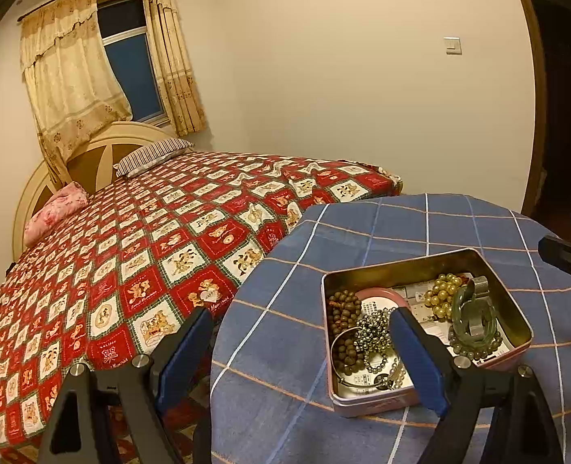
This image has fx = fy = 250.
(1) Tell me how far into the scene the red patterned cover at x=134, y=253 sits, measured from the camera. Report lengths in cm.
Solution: About 50.5cm.
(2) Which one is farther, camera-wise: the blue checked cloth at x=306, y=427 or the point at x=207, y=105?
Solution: That's the point at x=207, y=105.
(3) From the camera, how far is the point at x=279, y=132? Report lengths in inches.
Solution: About 83.4in from the camera.
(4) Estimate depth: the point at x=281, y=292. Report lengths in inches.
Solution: Approximately 12.7in.
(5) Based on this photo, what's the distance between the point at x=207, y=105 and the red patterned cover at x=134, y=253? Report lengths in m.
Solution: Around 2.115m.
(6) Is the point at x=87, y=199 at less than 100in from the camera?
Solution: Yes.
